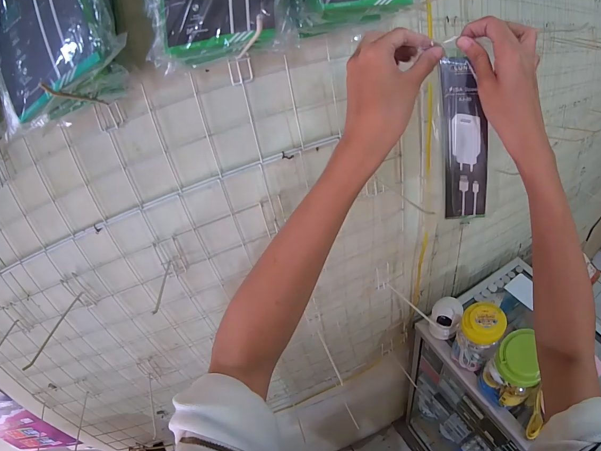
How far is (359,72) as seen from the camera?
22.8 cm

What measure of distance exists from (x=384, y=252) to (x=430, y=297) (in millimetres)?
302

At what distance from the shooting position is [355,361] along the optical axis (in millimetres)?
873

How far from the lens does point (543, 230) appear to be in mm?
219

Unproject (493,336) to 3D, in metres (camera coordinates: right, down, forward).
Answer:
(0.384, 0.237, 0.555)

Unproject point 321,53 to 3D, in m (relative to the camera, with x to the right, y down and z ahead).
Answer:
(0.023, -0.235, 0.403)

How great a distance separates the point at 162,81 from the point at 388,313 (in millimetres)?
737

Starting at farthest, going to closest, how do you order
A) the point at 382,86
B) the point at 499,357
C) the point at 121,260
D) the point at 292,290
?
the point at 499,357, the point at 121,260, the point at 292,290, the point at 382,86

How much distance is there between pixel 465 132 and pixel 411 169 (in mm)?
294

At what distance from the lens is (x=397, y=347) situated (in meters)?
0.894

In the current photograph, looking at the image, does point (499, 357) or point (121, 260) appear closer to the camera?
point (121, 260)

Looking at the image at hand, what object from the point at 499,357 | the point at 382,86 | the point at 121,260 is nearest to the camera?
the point at 382,86

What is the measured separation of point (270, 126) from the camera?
43.6 centimetres

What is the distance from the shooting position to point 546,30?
0.478 metres

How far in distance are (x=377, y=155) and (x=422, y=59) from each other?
97 mm

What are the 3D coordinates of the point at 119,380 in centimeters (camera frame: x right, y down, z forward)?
(-39.9, 33.5, 56.5)

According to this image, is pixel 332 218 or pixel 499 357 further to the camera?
pixel 499 357

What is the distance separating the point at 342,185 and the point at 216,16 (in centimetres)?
16.4

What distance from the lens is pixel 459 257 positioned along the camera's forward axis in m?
0.805

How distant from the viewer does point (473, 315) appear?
0.579m

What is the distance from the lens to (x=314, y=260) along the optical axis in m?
0.251

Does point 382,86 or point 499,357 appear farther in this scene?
point 499,357

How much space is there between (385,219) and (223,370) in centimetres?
44.1
